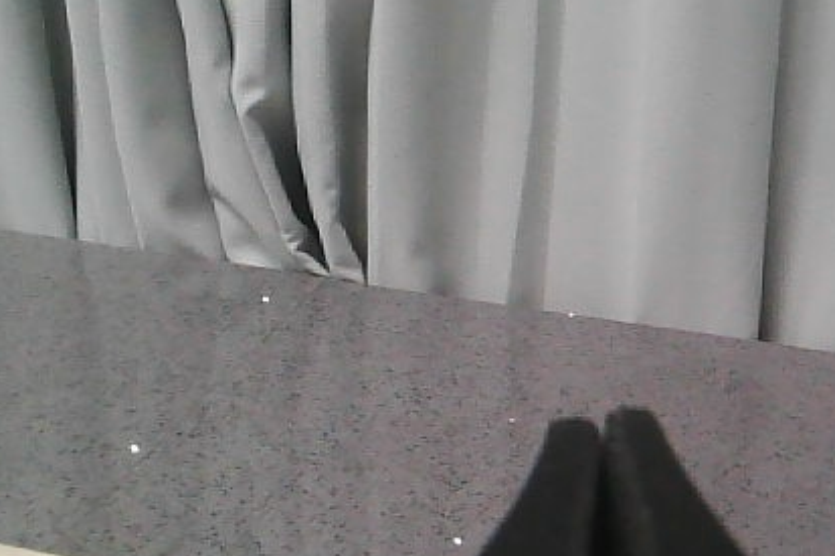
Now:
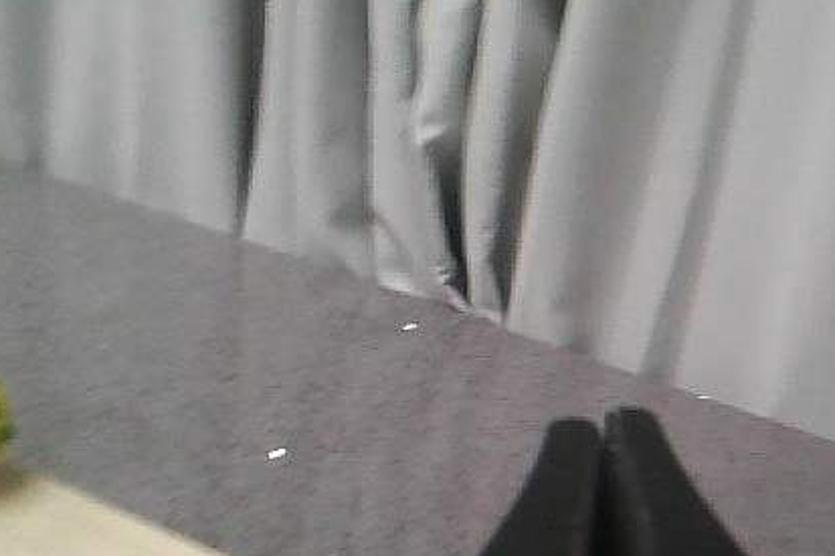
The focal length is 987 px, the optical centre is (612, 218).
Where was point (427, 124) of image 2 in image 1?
[249, 88]
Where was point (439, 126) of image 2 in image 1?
[263, 89]
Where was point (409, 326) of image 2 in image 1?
[265, 298]
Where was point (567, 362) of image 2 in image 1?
[432, 306]
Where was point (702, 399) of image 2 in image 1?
[571, 317]
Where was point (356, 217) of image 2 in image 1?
[195, 197]
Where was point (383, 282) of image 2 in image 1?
[233, 258]
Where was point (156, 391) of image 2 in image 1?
[2, 408]
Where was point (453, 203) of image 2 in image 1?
[288, 167]
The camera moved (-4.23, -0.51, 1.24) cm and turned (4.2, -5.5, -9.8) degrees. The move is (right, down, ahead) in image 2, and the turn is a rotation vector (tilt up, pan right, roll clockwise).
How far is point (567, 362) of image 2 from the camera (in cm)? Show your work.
Same point in image 1: (432, 306)
Lens distortion: small
With the camera's turn undone = (432, 306) rotated by (-4.2, 5.5, 9.8) degrees = (509, 354)
Shift in x = 509 - 567 = -58 px
Pixels from centre = 509 - 612 = -103 px
Depth = (focal length * move right - pixels from centre * move ahead) / shift = (987 * (-4.23) - (-103) * 1.24) / (-58) = (-4175.01 - (-127.72)) / (-58) = -4047.29 / (-58) = 69.8 cm
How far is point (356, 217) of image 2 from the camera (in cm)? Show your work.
Same point in image 1: (195, 197)
Lens distortion: small
With the camera's turn undone = (195, 197) rotated by (-4.2, 5.5, 9.8) degrees = (306, 208)
Shift in x = 306 - 356 = -50 px
Pixels from centre = 306 - 612 = -306 px
Depth = (focal length * move right - pixels from centre * move ahead) / shift = (987 * (-4.23) - (-306) * 1.24) / (-50) = (-4175.01 - (-379.44)) / (-50) = -3795.57 / (-50) = 75.9 cm
